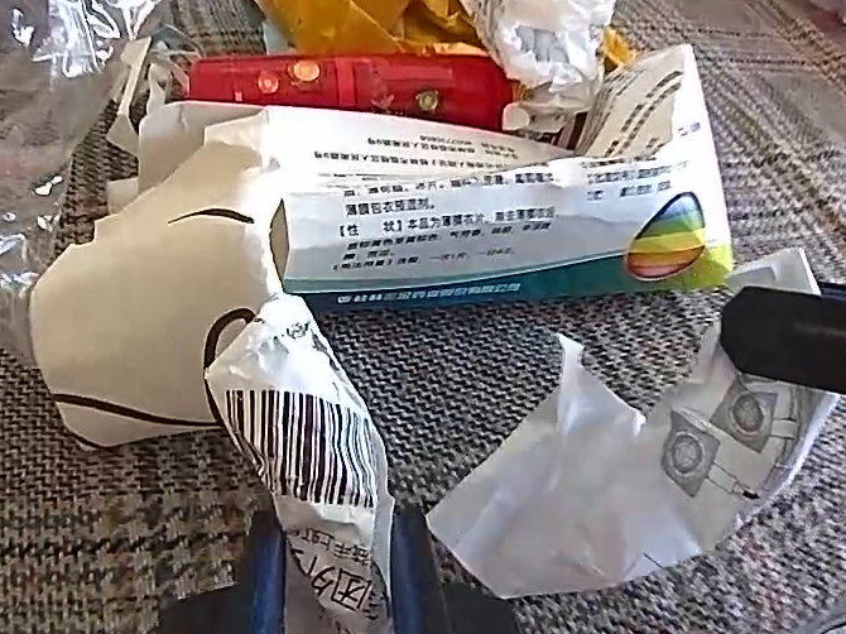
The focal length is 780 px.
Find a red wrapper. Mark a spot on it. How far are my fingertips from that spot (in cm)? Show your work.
Where the fingertips would meet: at (339, 541), depth ≈ 13.1 cm
Red wrapper: at (341, 89), depth ≈ 20.1 cm
Ahead = object depth − fingertip depth = 20.1 − 13.1 = 7.0 cm
Right of the fingertips ≈ 0.0 cm
Down from the fingertips ≈ -10.1 cm
Distance = √(ahead² + right² + down²) = √(7.0² + 0.0² + (-10.1)²) = 12.3 cm
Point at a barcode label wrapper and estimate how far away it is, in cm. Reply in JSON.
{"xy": [303, 436], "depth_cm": 11.8}
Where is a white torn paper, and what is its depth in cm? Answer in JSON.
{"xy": [619, 474], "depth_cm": 15.4}
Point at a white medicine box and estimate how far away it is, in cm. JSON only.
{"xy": [505, 234], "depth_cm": 17.0}
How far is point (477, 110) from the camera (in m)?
0.208
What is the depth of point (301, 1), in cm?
22.9
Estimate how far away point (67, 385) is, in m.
0.161
